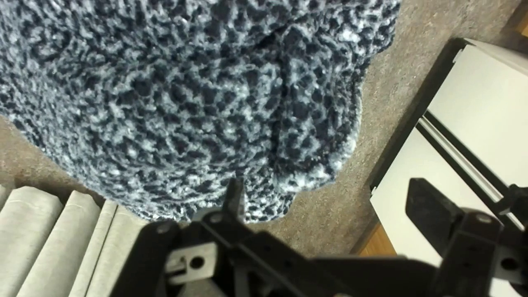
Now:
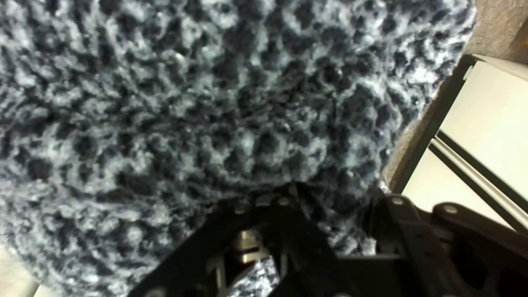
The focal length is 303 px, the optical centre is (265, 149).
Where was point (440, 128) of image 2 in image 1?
[428, 109]
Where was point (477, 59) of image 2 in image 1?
[466, 43]
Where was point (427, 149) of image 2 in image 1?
[414, 128]
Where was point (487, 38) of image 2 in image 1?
[480, 23]
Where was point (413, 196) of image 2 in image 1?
[398, 172]
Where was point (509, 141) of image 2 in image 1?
[487, 121]
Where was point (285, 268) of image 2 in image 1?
on the gripper
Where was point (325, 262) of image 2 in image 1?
on the gripper
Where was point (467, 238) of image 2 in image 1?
on the gripper
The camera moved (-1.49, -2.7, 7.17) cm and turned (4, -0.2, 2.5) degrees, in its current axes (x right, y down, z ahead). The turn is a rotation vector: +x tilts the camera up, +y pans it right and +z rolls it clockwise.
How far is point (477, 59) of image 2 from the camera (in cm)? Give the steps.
In image 1: (466, 43)
Lens distortion: small
With the camera's turn undone = (466, 43) rotated by (-4, 0.2, -2.5) degrees = (459, 58)
Parallax in x = 459 − 477 = -18 px
Pixels from centre = 459 − 265 = 194 px
Depth = (focal length × move right − pixels from centre × move ahead) ÷ parallax = (303 × (-1.49) − 194 × 7.17) ÷ (-18) = (-451.47 − 1390.98) ÷ (-18) = -1842.45 ÷ (-18) = 102.4 cm
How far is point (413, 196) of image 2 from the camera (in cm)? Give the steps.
In image 1: (398, 172)
Lens distortion: small
With the camera's turn undone = (398, 172) rotated by (-4, 0.2, -2.5) degrees = (402, 188)
Parallax in x = 402 − 413 = -11 px
Pixels from centre = 402 − 265 = 137 px
Depth = (focal length × move right − pixels from centre × move ahead) ÷ parallax = (303 × (-1.49) − 137 × 7.17) ÷ (-11) = (-451.47 − 982.29) ÷ (-11) = -1433.76 ÷ (-11) = 130.3 cm
